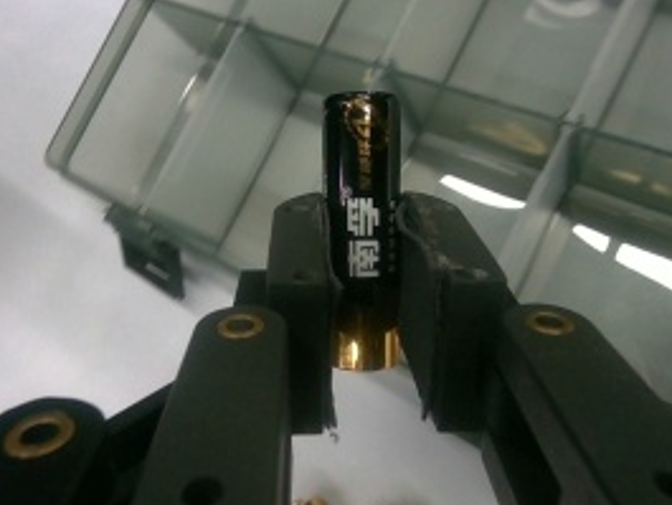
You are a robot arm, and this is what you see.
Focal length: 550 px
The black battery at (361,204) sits 4.0 inches from the camera.
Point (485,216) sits 6.4 inches from the camera.
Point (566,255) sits 6.0 inches from the camera.
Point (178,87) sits 8.3 inches from the camera.
